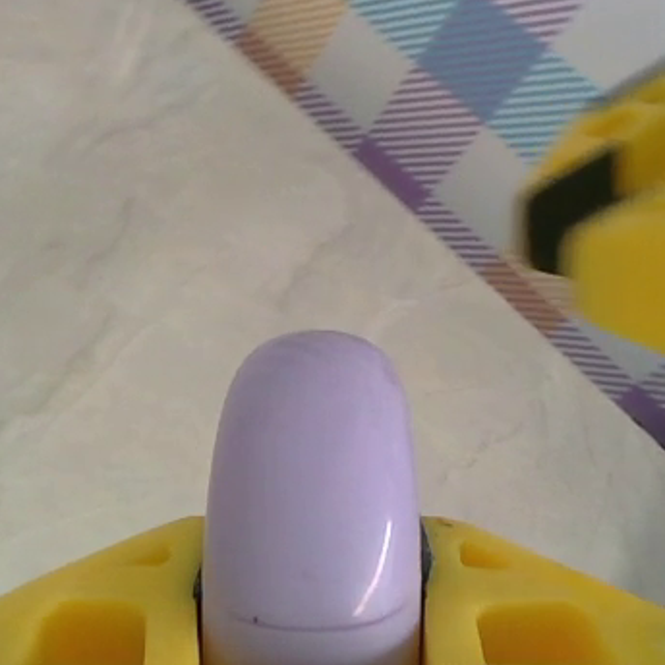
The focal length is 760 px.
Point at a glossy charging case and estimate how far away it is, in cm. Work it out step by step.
Position in the image: (306, 490)
Edges: (203, 535), (420, 535)
Size in the image = 420 − 203 = 217 px
Real size ≈ 1.9 cm
Distance = focal length × real size ÷ size in the image = 760 × 1.9 ÷ 217 = 6.7 cm
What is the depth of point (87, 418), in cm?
39.6
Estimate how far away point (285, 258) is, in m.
0.557
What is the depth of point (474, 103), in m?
0.693
